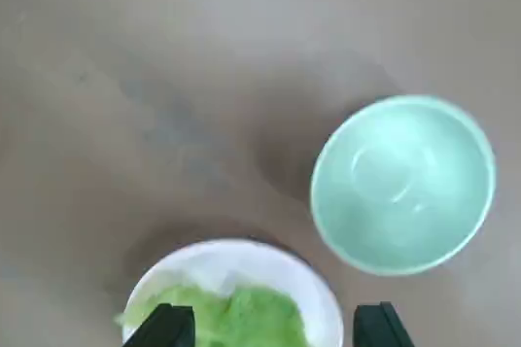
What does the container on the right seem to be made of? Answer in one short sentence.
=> It looks like smooth, shiny plastic or glazed ceramic.
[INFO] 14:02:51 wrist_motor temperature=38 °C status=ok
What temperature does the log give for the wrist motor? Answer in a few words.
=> 38 °C
From where this photo was taken, how far away is the cup seen at (402, 184)? In centimetres, please. Reply in plain English.
=> The scene depth at the cup seen at (402, 184) is 28.5 cm.
how wide the cup seen at (402, 184) is? In centimetres, please. Reply in plain English.
=> The real width of the cup seen at (402, 184) is roughly 12.6 cm.
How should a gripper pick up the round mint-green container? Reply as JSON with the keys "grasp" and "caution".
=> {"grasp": "Put one finger inside the rim and one outside, then close gently and lift straight up.", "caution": "Don't squeeze hard, and keep clear of the dish next to it."}
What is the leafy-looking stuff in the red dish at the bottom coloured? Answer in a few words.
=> Bright green, but the dish is white.
